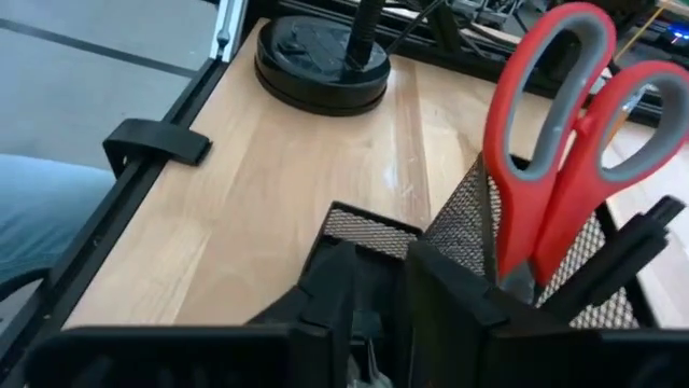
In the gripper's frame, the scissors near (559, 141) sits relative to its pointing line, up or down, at 3.1 cm up.
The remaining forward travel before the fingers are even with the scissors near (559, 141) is 2.4 cm.
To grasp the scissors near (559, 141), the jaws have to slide right.
